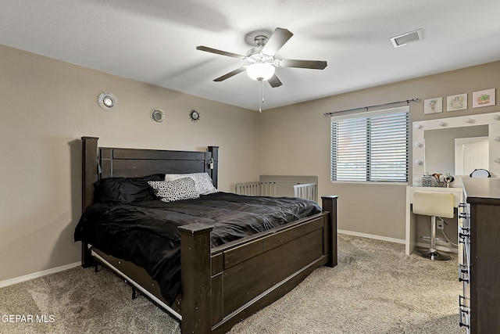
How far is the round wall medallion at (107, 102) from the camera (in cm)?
324.4
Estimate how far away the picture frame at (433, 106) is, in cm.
343.3
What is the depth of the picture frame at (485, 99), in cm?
309.6
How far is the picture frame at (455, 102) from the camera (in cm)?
326.6
